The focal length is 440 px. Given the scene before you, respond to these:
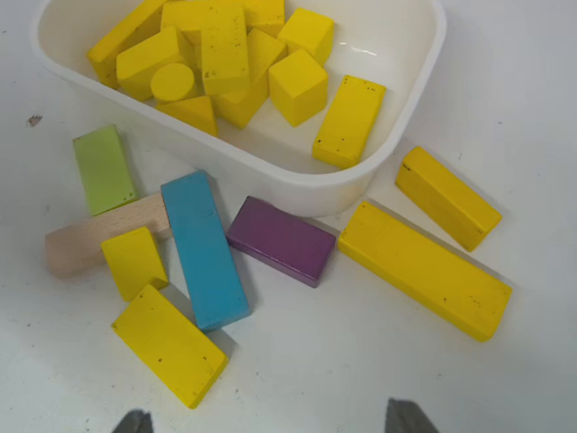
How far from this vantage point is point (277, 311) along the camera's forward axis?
0.26 m

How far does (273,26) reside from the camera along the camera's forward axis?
1.018ft

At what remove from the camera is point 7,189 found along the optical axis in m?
0.29

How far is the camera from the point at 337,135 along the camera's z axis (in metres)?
0.29

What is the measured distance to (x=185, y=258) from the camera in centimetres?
25.8

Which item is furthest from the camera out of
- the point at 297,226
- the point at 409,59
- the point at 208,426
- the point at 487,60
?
the point at 487,60

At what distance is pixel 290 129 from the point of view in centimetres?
31.1

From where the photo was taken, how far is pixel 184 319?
0.800 feet

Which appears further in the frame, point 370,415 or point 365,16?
point 365,16

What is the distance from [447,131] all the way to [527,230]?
0.251 ft

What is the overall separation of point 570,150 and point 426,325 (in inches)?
6.18

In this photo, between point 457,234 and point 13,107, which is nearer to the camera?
point 457,234

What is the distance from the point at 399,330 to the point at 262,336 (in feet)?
0.25

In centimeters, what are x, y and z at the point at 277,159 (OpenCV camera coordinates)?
(-0.8, -3.7, 30.0)

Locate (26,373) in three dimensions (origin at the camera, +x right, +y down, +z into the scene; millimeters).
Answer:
(-149, 82, 241)

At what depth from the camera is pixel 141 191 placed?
289mm

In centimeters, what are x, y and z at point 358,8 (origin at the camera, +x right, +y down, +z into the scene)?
(4.8, -13.7, 30.8)

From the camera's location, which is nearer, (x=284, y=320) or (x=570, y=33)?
(x=284, y=320)

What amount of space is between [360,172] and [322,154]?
0.230ft

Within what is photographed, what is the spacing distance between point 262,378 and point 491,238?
0.16 metres

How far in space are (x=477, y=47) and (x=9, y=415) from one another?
0.39 metres

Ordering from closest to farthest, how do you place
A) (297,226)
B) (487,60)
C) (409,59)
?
(297,226) → (409,59) → (487,60)

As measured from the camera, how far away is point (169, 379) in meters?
0.23
